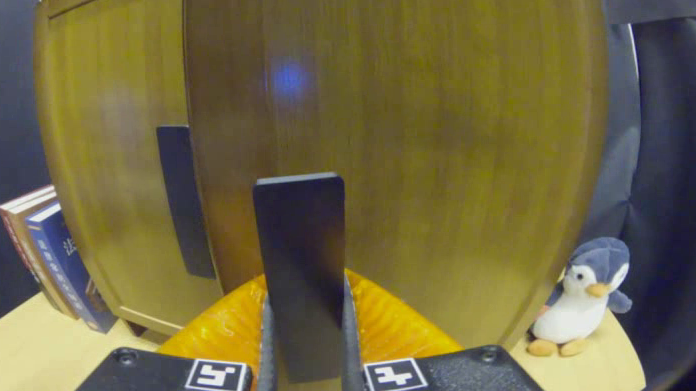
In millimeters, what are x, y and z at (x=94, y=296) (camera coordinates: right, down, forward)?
(-419, 221, 402)

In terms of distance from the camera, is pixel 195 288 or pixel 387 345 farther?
pixel 195 288

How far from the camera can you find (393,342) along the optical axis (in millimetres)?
96

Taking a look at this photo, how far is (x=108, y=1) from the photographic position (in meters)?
0.178

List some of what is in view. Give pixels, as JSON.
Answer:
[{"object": "toy penguin", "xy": [576, 296]}]

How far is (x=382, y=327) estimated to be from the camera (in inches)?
4.17

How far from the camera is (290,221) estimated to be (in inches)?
4.73

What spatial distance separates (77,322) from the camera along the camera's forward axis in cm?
42.5

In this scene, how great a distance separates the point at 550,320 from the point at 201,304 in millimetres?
473

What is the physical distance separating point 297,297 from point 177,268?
0.240 m

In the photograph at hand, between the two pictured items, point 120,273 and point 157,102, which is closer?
point 157,102

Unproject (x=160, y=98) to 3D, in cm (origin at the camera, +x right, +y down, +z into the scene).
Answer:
(-15.5, -8.8, 22.2)

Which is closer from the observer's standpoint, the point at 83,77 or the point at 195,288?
the point at 83,77

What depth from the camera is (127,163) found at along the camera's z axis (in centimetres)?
25.2

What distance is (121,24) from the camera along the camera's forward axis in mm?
190

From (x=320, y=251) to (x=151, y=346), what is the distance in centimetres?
51.7

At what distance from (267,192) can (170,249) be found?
0.802 ft

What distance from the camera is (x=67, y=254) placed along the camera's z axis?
34.7 centimetres
